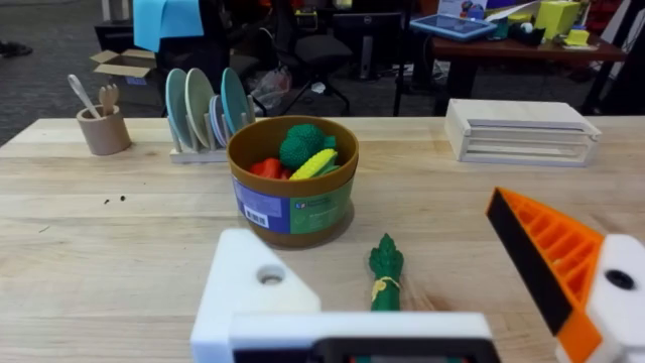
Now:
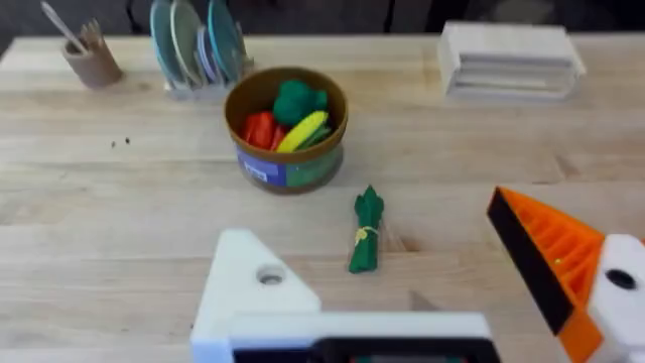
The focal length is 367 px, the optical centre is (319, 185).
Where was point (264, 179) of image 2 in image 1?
[265, 225]
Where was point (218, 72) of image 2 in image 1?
[226, 135]
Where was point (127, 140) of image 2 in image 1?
[122, 198]
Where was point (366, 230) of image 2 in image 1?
[385, 280]
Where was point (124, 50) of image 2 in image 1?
[139, 126]
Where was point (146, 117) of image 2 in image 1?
[147, 178]
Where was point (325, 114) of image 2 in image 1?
[334, 152]
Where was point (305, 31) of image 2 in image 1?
hidden
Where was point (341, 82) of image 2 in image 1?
hidden
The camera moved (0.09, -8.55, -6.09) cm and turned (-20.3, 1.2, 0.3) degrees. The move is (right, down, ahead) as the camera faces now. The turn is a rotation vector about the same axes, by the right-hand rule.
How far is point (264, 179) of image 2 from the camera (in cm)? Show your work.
In image 1: (265, 225)
Lens distortion: small
Corrected for the turn = (265, 225) rotated by (20.3, -1.2, -0.3) degrees = (255, 93)
Parallax in y = 93 - 179 = -86 px
Pixels from centre = 93 - 185 = -92 px
Depth = (focal length · move down - pixels from centre · move ahead) / parallax = (367 · (-8.55) - (-92) · (-6.09)) / (-86) = (-3137.85 - 560.28) / (-86) = -3698.13 / (-86) = 43.0 cm
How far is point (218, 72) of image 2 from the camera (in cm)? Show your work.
In image 1: (226, 135)
Lens distortion: small
Corrected for the turn = (226, 135) rotated by (20.3, -1.2, -0.3) degrees = (205, -11)
Parallax in y = -11 - 72 = -83 px
Pixels from centre = -11 - 185 = -196 px
Depth = (focal length · move down - pixels from centre · move ahead) / parallax = (367 · (-8.55) - (-196) · (-6.09)) / (-83) = (-3137.85 - 1193.64) / (-83) = -4331.49 / (-83) = 52.2 cm
